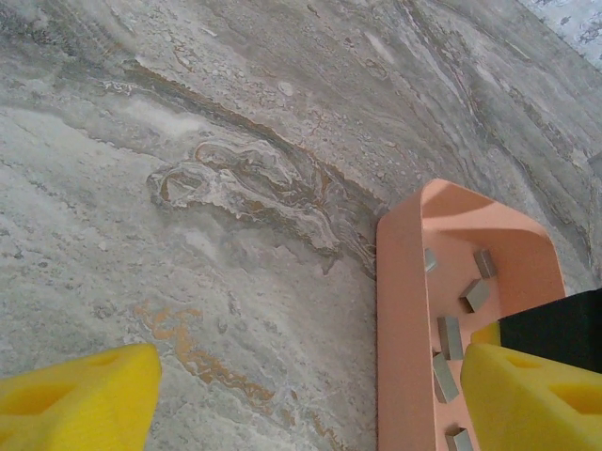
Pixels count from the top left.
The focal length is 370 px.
1. Depth to pixel 87,279, please. No need to be exact.
~14 centimeters
2. Measure how far pixel 8,243 and pixel 87,279 are from each other. No need to be exact.
~3 centimeters
3. Where along the depth axis is pixel 573,134, counting from the camera? No need to be exact.
~46 centimeters
4. Pixel 512,299 is how far from the camera? No need to be exact.
~26 centimeters
5. i need the depth for pixel 249,178
No need to be exact.
~19 centimeters
6. Could you estimate how far pixel 560,101 is from the camera? No need to be exact.
~47 centimeters
7. ok so pixel 8,243 and pixel 525,287, which one is further away from the camera in this shot
pixel 525,287
